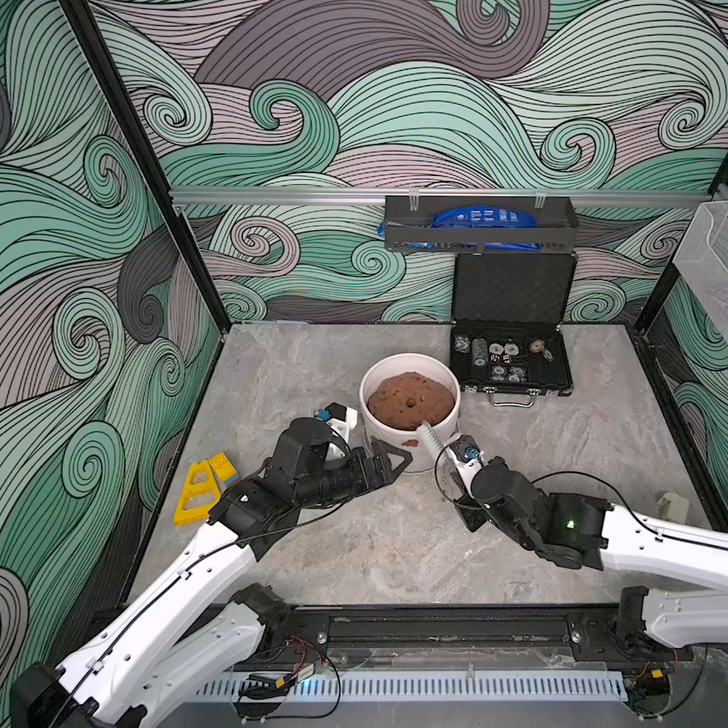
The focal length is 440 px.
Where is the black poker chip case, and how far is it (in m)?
(507, 339), 1.185 m
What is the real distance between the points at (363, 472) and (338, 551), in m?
0.307
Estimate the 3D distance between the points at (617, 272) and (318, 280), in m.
0.786
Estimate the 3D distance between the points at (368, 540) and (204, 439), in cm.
44.8
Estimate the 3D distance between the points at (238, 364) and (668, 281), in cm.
113.2
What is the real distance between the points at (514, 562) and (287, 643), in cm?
42.3
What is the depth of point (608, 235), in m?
1.070
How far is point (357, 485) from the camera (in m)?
0.642
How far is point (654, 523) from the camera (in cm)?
50.1
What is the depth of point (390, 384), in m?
0.966
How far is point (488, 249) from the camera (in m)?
0.902
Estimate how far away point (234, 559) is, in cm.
47.9
